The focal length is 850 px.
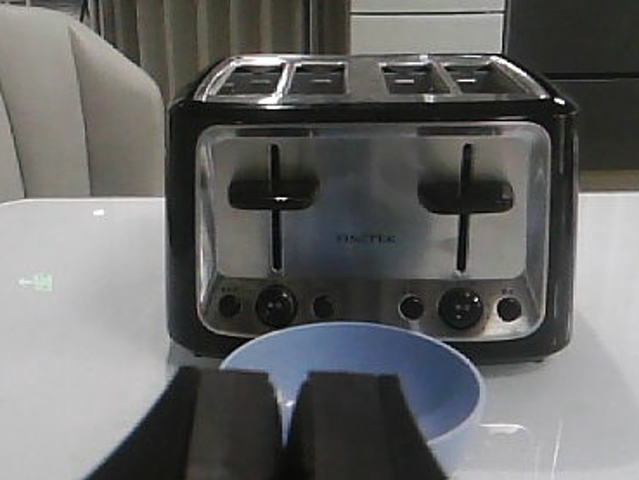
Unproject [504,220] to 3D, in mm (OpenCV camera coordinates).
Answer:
(113, -12, 524)

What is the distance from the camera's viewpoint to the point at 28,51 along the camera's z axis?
1594 millimetres

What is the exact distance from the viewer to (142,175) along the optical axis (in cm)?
167.4

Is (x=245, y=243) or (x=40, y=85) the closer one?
(x=245, y=243)

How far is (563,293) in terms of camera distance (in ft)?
1.76

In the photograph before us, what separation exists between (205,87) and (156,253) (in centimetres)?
24.6

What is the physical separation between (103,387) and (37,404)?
42mm

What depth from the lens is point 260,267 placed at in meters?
0.54

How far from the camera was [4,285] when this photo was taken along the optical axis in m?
0.71

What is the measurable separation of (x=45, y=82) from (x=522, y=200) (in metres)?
1.29

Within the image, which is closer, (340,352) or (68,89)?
(340,352)

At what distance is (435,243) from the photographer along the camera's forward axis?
1.743 ft

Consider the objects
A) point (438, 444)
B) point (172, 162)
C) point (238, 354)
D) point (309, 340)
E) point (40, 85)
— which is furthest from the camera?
point (40, 85)

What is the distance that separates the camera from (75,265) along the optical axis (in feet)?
2.46

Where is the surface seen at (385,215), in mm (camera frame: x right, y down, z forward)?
(41, -15, 526)

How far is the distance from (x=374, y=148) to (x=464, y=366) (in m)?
0.14

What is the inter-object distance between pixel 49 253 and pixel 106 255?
0.180 feet

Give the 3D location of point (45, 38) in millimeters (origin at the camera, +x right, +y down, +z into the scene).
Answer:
(-523, -384, 1611)

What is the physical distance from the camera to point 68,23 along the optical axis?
1.65m

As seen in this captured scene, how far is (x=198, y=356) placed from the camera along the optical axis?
57.0 centimetres

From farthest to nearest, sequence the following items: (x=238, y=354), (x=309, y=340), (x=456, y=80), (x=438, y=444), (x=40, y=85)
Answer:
(x=40, y=85), (x=456, y=80), (x=309, y=340), (x=238, y=354), (x=438, y=444)

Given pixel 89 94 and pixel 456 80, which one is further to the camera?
pixel 89 94

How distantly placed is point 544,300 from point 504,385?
60 mm
